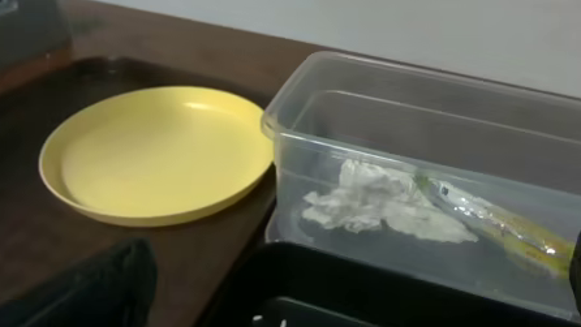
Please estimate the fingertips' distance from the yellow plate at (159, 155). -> 0.319 meters.
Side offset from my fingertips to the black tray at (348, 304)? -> About 0.004 meters to the left.
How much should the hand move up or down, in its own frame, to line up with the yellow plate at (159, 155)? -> The gripper should go 0.113 meters down.
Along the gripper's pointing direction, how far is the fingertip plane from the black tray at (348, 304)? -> Something like 0.114 meters.
